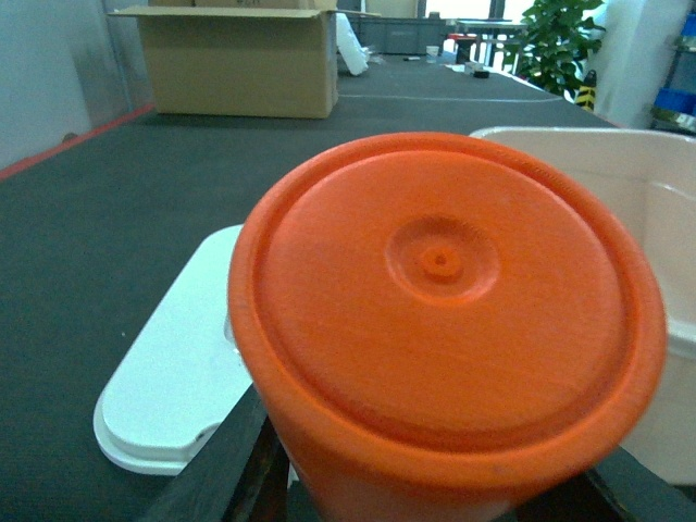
Question: How far would I have to move to get from pixel x=16, y=203 to the orange cylindrical capacitor @ x=446, y=315 in a straight line?
Answer: about 32 inches

Question: which is nearer, pixel x=183, y=214 or pixel x=204, y=463
Answer: pixel x=204, y=463

Question: How much farther from the camera is pixel x=188, y=249 than pixel x=653, y=181?
Answer: about 4 inches

